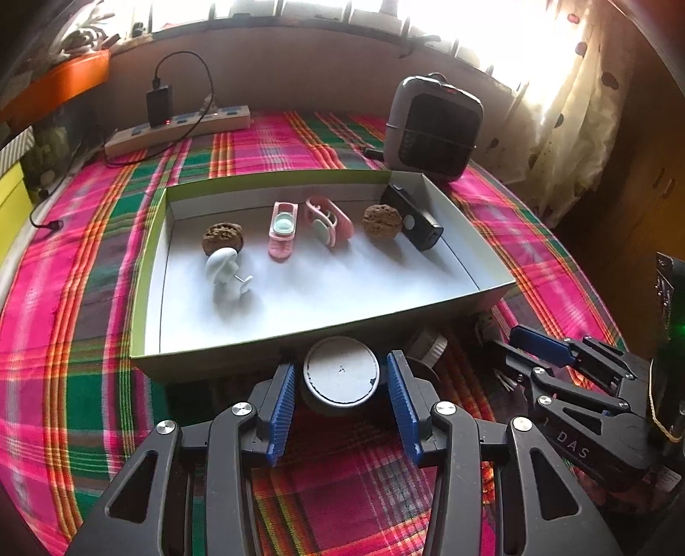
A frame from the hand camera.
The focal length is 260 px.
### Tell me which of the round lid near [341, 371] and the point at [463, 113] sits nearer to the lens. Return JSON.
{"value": "round lid near [341, 371]"}

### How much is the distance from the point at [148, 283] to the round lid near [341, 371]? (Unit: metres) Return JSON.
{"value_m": 0.119}

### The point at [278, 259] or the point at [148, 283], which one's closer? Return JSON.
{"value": "point at [148, 283]"}

